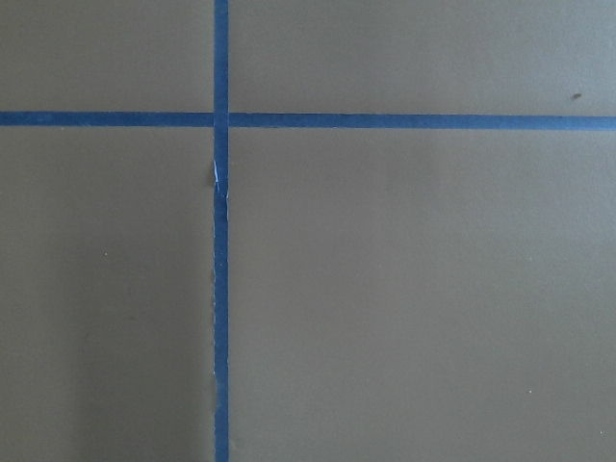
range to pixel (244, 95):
303 mm
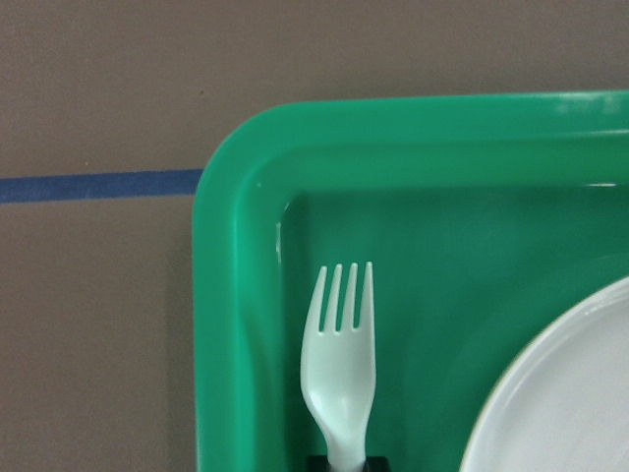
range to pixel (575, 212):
167 mm
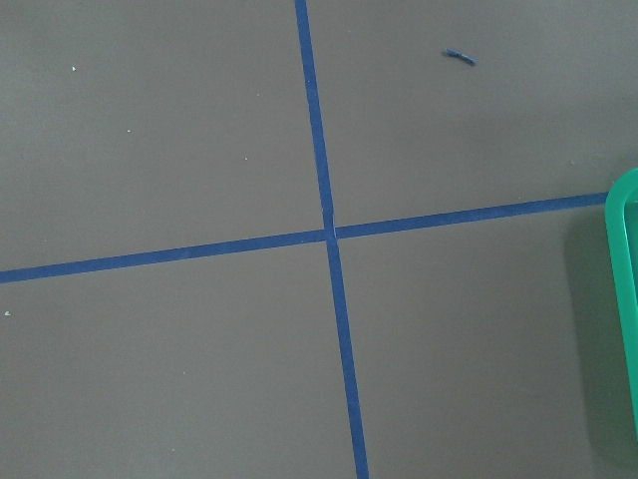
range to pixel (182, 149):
404 mm
